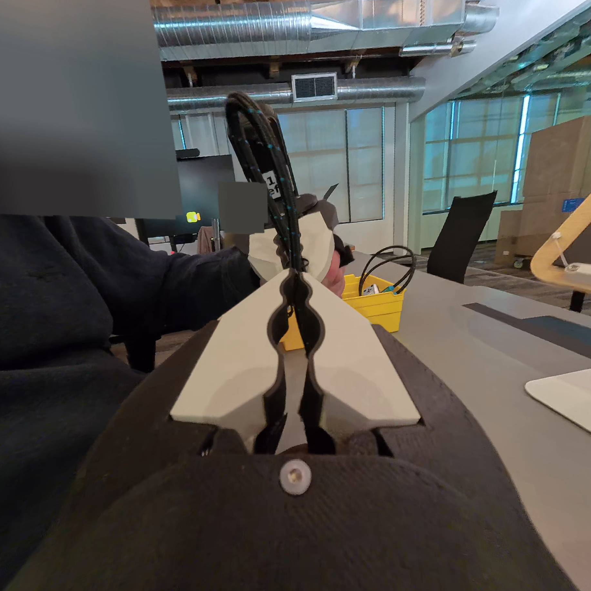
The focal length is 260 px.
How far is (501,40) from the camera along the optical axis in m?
2.91

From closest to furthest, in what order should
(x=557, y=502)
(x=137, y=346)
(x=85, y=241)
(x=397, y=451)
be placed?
(x=397, y=451) < (x=557, y=502) < (x=85, y=241) < (x=137, y=346)

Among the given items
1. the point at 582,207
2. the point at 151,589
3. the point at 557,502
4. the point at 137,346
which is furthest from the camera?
the point at 137,346

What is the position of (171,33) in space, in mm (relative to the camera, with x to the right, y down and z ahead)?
(-1212, -2554, 2568)

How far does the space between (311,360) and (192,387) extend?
3.4 centimetres

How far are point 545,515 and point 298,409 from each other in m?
0.27

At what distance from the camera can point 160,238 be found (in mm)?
4409

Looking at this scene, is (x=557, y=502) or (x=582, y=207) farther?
(x=582, y=207)

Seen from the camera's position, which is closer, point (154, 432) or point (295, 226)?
point (154, 432)

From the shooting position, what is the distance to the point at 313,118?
482.8 centimetres

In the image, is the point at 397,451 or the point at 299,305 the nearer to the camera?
the point at 397,451

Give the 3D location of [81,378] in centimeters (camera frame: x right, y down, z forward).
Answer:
(-19.0, 7.4, 23.0)

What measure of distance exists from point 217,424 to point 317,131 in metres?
5.75

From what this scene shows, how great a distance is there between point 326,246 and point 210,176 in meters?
3.89

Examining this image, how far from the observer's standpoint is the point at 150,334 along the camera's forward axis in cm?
42.0

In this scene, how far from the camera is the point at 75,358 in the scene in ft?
0.82

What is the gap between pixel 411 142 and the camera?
485.4 cm

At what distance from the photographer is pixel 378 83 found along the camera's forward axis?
4.15 meters

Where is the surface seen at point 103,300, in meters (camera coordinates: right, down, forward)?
(-0.227, 0.006, 0.306)

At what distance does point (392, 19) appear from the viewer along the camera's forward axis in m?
2.75

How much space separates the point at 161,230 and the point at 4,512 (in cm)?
397.8

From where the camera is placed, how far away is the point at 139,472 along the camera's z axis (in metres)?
0.05

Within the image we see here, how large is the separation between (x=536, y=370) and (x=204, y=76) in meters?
5.33
